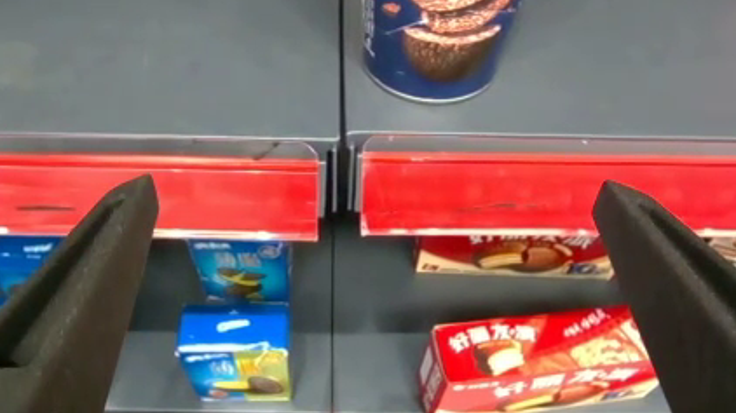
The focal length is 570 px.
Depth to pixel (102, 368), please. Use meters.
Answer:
Approximately 0.093 meters.
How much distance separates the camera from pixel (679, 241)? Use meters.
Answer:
Approximately 0.107 meters.
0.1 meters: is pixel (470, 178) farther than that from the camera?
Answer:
Yes.
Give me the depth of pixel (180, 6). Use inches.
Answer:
Approximately 12.6 inches.
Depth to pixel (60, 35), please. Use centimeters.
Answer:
Approximately 29.6 centimeters.
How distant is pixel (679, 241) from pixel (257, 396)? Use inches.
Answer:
Approximately 20.5 inches.
